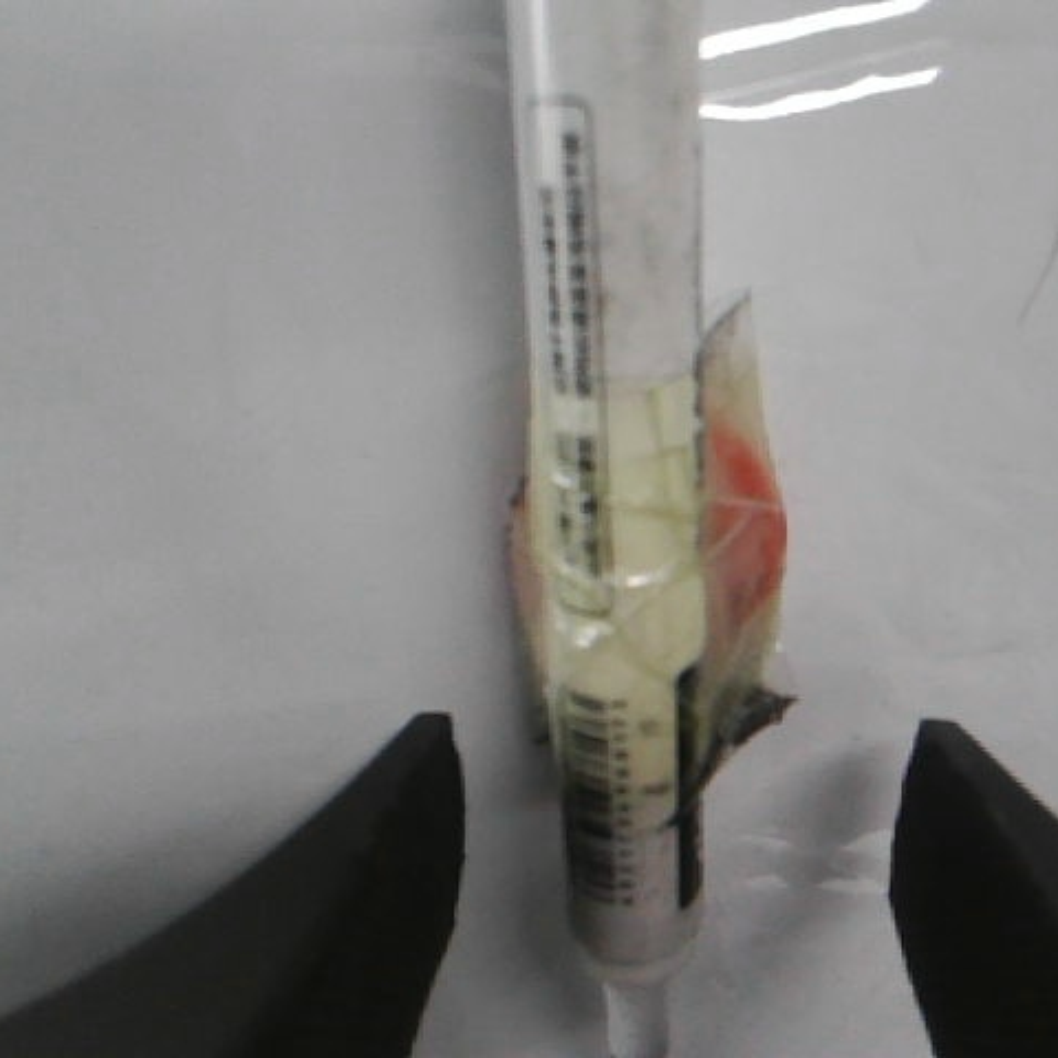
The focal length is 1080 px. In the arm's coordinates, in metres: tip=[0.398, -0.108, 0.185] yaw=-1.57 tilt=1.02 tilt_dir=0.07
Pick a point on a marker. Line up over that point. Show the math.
Marker: at (616, 441)
Where the gripper would land: (678, 794)
Error right in the picture ≈ -0.002 m
Error up in the picture ≈ 0.013 m
Picture right, in the arm's axes = (cos(yaw), sin(yaw)) = (cos(-1.57), sin(-1.57)) = (0.001, -1.000)
Picture up, in the arm's axes = (-sin(yaw), cos(yaw)) = (1.000, 0.001)
Move = error right × picture right + error up × picture up = -0.002 × (0.001, -1.000) + 0.013 × (1.000, 0.001) = (0.013, 0.002) m
New position = tip + move = (0.398, -0.108) + (0.013, 0.002) = (0.411, -0.106) m
Length of the move = √(0.013² + 0.002²) = 0.013 m
Lined up already (within 0.02 m)? 0.013 < 0.02, so yes
